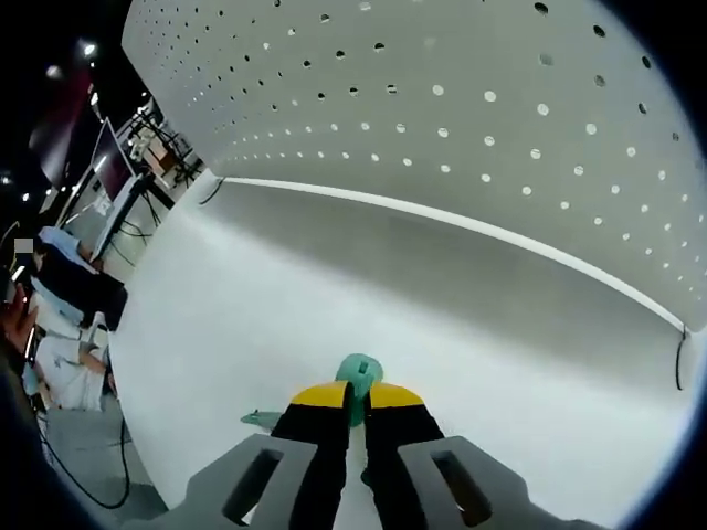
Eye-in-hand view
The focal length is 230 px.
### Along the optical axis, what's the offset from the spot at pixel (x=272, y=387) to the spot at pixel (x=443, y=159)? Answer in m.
-0.021 m

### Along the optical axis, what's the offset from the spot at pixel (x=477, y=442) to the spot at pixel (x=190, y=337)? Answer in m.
0.097 m

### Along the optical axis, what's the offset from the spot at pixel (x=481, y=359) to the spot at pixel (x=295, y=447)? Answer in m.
-0.060 m

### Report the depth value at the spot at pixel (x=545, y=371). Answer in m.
0.095 m

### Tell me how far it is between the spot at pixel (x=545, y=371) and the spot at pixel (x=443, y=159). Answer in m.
0.141 m

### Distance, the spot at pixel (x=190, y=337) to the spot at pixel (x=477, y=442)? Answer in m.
0.256 m

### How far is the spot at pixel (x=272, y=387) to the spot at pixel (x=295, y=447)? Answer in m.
0.101 m

